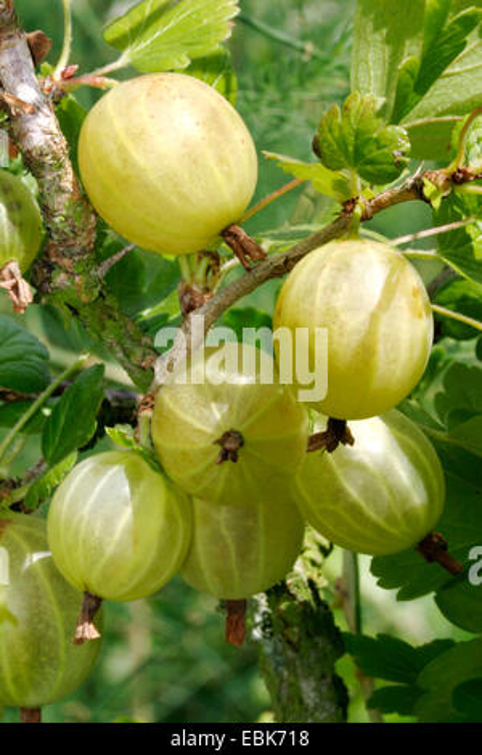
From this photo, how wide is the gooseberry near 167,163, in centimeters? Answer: A grasp on the gooseberry near 167,163 requires a jaw opening of about 2.1 cm.
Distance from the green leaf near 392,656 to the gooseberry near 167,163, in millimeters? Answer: Straight-line distance, the gooseberry near 167,163 to the green leaf near 392,656: 86 mm.
